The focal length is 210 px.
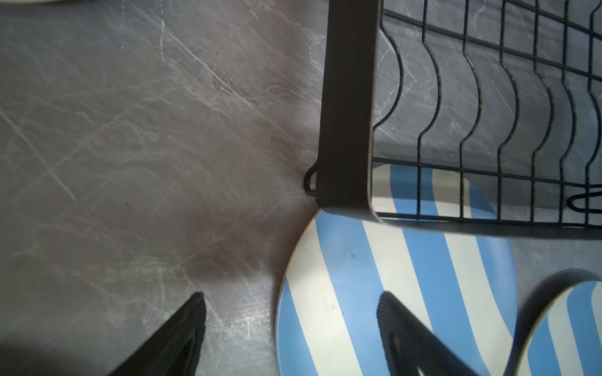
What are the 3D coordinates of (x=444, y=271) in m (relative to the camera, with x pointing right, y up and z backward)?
(0.122, -0.066, -0.171)

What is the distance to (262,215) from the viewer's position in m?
0.137

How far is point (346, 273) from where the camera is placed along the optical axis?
151 millimetres

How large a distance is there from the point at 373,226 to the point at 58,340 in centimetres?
19.5

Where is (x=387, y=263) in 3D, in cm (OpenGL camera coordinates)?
(7.0, -5.5, -15.9)

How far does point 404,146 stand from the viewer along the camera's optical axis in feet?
0.531

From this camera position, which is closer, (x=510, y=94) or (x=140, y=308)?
(x=140, y=308)

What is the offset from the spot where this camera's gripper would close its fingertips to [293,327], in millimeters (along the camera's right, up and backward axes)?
(-1, -39, -45)

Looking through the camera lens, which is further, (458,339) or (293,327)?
(458,339)

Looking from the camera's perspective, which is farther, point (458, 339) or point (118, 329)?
point (458, 339)

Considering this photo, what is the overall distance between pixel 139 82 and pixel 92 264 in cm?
9.8

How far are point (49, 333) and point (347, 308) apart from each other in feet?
0.563

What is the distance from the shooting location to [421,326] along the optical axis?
7.5cm

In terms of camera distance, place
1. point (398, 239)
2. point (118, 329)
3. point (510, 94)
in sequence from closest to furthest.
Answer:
point (118, 329) → point (398, 239) → point (510, 94)

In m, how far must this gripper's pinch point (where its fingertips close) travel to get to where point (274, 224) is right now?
0.053

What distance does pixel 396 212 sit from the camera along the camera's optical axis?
6.33 inches

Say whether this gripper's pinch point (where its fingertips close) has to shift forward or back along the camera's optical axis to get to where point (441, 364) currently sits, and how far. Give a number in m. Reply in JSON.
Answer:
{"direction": "back", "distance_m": 0.034}

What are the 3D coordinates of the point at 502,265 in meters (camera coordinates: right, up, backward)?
(0.185, -0.067, -0.187)

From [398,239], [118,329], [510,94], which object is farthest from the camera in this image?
[510,94]

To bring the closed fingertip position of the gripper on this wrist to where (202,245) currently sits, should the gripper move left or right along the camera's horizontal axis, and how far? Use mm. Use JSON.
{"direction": "left", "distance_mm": 56}

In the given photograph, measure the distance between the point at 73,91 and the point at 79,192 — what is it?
51 millimetres

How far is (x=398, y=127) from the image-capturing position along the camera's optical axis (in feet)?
0.527

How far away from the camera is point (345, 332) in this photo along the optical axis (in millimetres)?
150

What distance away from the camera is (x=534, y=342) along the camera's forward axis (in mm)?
194

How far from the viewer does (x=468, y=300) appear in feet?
0.582

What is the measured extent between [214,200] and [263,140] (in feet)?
0.154

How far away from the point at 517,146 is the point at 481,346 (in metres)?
0.167
